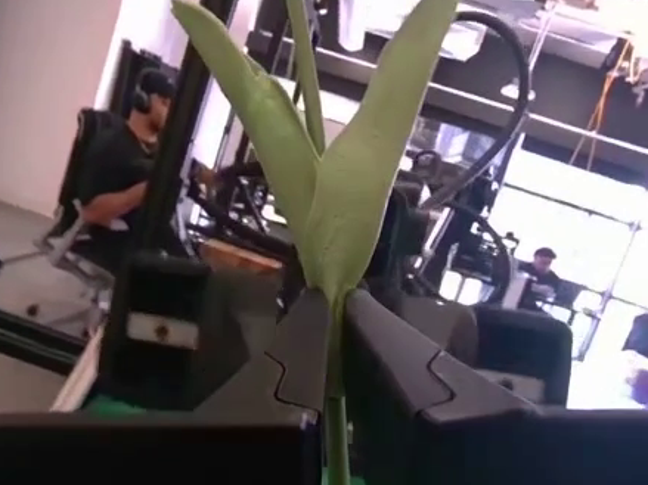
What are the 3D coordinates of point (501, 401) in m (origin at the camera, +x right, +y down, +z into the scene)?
(0.022, 0.020, 0.062)

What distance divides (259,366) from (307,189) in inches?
2.10

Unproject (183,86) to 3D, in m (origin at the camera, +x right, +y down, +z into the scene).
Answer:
(-0.165, -0.183, 0.550)

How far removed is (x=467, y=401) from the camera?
0.06m

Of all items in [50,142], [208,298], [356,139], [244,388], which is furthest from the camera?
[50,142]

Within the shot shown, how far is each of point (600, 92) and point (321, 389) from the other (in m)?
4.99

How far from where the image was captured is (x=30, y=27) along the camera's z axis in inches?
142.72

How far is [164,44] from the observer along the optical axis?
3.92m

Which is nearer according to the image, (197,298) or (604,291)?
(197,298)

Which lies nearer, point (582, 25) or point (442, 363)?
point (442, 363)

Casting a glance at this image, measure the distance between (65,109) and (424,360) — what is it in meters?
4.33

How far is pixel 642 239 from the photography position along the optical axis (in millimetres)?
4358

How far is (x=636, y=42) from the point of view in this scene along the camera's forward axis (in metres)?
3.87

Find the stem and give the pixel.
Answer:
(334, 310)

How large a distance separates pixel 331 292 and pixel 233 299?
0.09 meters

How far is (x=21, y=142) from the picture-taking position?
3.73 meters

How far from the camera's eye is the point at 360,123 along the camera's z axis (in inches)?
4.50

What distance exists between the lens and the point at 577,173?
4284 mm
